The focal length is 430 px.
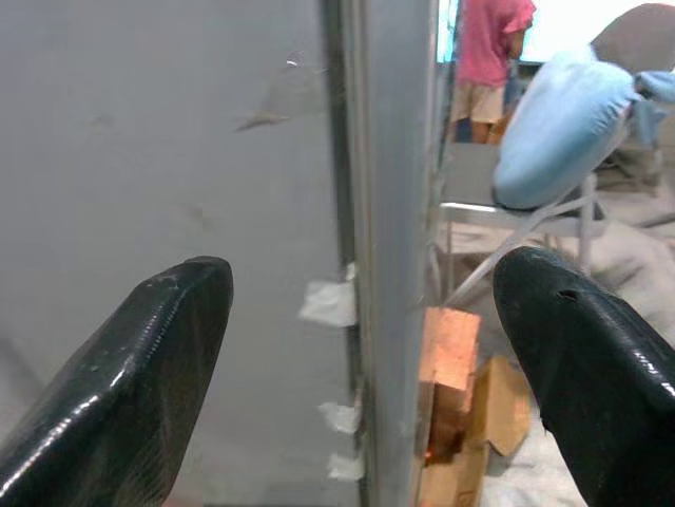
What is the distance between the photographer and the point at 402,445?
1.230ft

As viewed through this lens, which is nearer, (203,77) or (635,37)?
(203,77)

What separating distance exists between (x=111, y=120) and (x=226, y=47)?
0.302 ft

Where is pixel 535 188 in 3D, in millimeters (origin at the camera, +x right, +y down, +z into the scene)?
(360, -120, 796)

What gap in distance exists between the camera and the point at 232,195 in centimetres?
25.0

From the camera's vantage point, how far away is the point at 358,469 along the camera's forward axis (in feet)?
1.324

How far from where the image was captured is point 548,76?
0.955 meters

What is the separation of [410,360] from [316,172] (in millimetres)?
161

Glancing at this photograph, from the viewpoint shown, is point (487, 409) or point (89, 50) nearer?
point (89, 50)

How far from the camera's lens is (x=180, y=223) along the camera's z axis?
27.4 centimetres

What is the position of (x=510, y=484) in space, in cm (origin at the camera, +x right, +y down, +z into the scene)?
(32.8, 44.7, 82.6)

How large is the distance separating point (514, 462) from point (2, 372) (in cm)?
87.9

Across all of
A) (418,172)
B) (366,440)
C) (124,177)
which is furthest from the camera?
(366,440)

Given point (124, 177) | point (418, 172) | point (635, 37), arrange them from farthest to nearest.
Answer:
point (635, 37) → point (124, 177) → point (418, 172)

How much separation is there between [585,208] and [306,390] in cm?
72.1

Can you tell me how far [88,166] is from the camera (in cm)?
27.0

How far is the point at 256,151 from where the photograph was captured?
0.227 meters

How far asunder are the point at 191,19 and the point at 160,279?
16.4 centimetres

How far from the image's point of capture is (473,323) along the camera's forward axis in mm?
913

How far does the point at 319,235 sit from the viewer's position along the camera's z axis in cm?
25.0

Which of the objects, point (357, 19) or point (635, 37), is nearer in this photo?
point (357, 19)

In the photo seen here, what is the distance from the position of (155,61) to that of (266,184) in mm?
80

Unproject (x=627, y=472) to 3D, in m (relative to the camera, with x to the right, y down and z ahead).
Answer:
(0.041, 0.031, 0.061)
